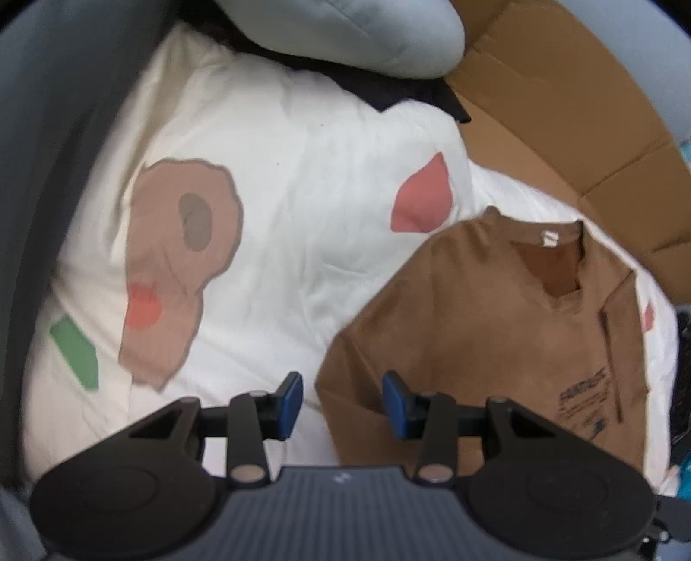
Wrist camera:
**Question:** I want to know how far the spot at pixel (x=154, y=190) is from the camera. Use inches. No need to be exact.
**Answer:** 6 in

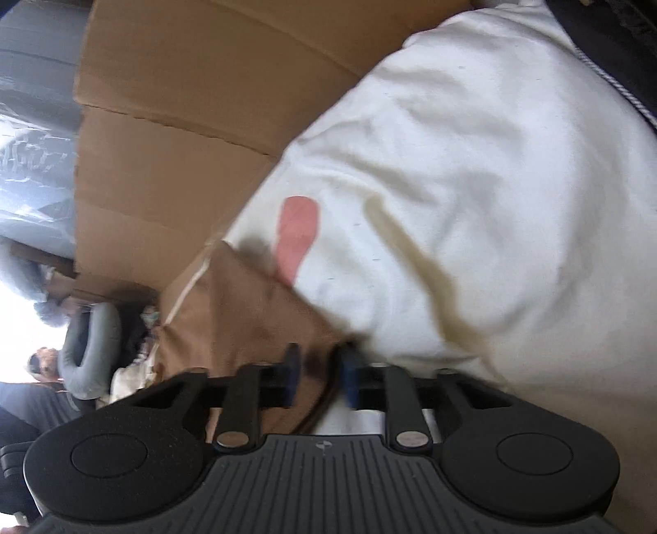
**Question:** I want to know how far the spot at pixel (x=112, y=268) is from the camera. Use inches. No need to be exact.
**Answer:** 20 in

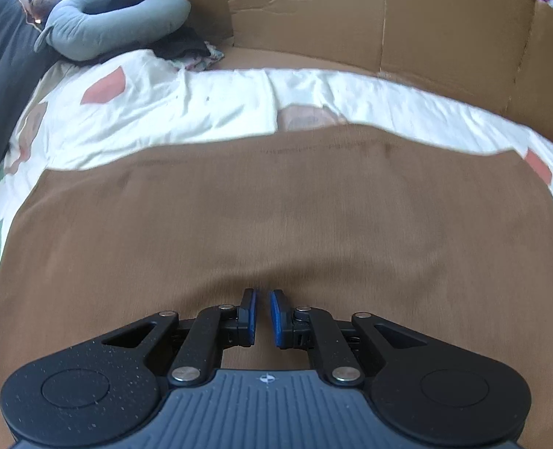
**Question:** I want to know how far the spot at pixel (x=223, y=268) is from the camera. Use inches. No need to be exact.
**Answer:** 7 in

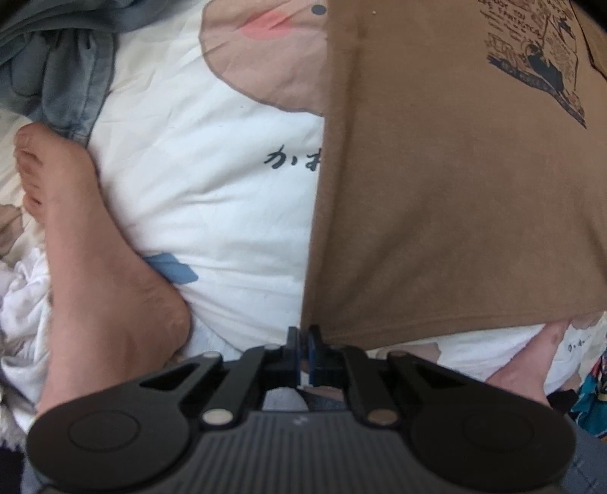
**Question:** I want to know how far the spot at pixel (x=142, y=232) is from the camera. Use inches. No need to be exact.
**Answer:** 9 in

